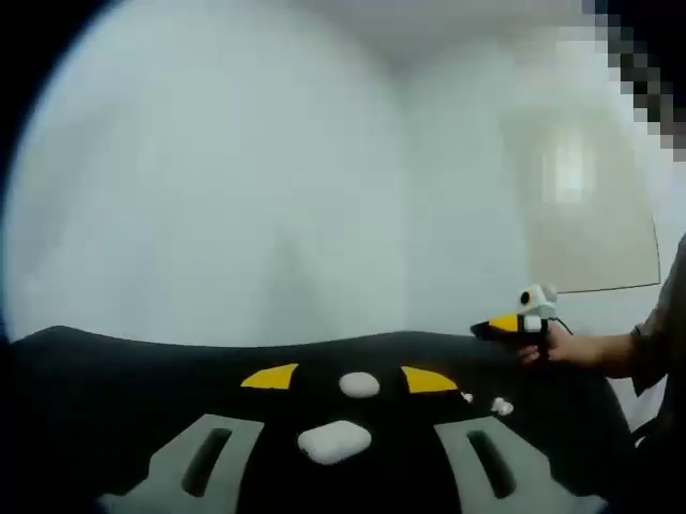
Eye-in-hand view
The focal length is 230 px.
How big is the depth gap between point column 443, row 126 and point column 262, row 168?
The extra depth of point column 443, row 126 over point column 262, row 168 is 29.9 cm.

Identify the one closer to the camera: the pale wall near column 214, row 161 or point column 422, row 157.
Out of the pale wall near column 214, row 161 and point column 422, row 157, closest to the camera is the pale wall near column 214, row 161.

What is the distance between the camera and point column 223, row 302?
Point column 223, row 302 lies at roughly 45.0 cm from the camera.

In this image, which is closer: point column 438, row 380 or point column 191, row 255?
Comparing how far point column 438, row 380 and point column 191, row 255 are from the camera, the nearer is point column 438, row 380.

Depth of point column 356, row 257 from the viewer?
From where the picture was taken, point column 356, row 257 is about 72.3 cm away.

